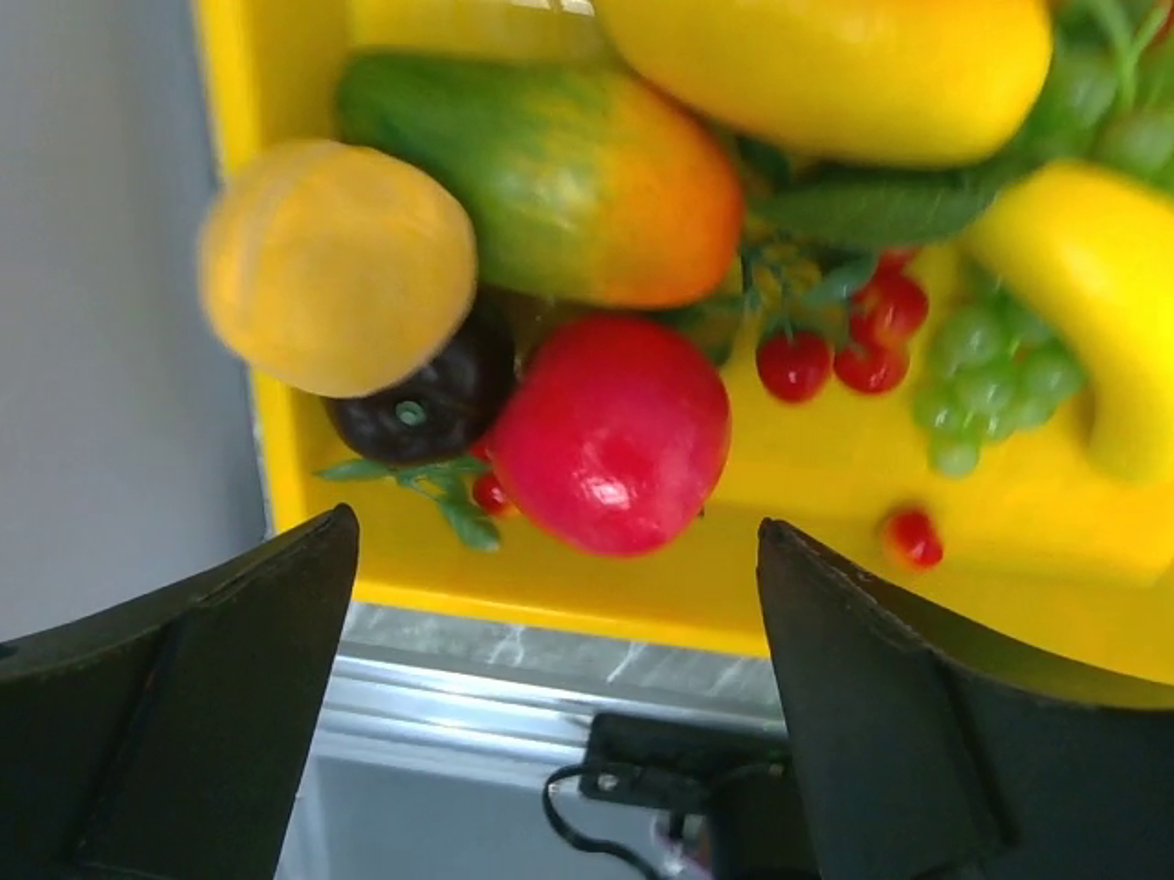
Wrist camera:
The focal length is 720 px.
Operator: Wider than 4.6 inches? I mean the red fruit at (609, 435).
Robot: No.
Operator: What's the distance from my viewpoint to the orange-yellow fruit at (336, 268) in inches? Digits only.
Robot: 6.4
